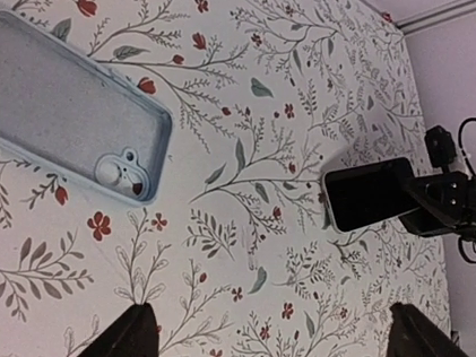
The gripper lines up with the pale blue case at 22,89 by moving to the left.
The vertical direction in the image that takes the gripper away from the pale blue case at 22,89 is down.
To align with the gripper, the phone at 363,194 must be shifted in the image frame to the left.
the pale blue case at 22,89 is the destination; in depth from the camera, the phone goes closer
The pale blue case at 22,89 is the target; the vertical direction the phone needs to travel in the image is up.
